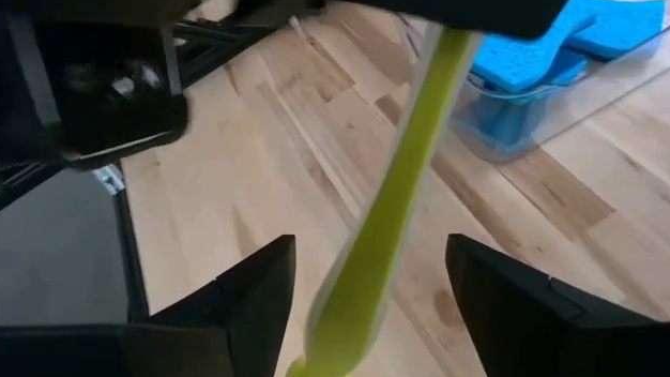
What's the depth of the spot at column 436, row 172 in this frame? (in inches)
12.9in
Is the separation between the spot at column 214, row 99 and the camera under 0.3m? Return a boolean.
false
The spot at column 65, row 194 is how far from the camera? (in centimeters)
48.4cm
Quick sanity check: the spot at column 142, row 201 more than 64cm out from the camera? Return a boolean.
false
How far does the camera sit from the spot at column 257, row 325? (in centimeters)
7.1cm
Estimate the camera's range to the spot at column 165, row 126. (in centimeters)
12.3cm
